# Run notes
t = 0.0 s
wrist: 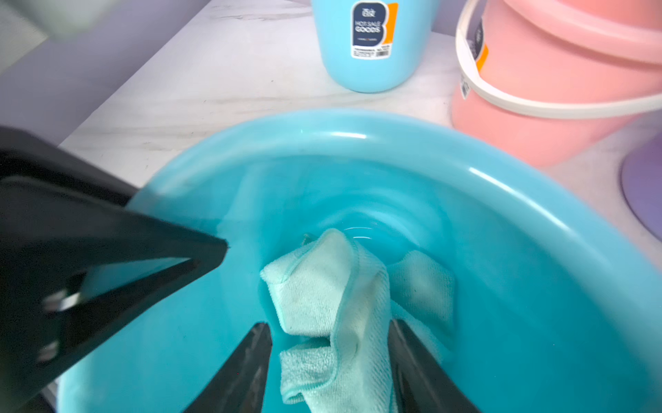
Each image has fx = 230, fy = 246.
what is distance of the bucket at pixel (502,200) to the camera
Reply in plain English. About 7.4 cm from the camera.
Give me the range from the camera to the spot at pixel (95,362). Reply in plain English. Roughly 10.3 cm from the viewpoint.
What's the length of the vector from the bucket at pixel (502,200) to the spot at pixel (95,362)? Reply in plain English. 17.6 cm
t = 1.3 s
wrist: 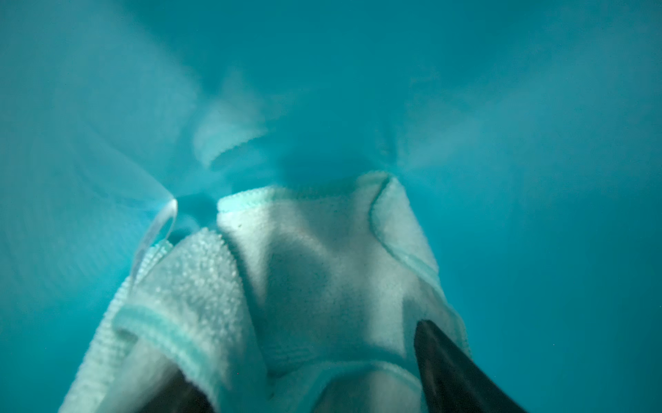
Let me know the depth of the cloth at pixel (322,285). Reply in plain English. Estimated at 9.9 cm.
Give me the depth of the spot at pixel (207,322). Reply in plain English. 7.3 cm from the camera.
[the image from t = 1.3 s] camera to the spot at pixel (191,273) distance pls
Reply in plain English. About 7.8 cm.
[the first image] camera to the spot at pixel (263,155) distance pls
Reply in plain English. The spot at pixel (263,155) sits about 9.5 cm away.
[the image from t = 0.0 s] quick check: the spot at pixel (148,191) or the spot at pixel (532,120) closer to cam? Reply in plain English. The spot at pixel (148,191) is in front.
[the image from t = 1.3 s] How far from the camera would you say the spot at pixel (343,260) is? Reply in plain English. Approximately 10.2 cm.
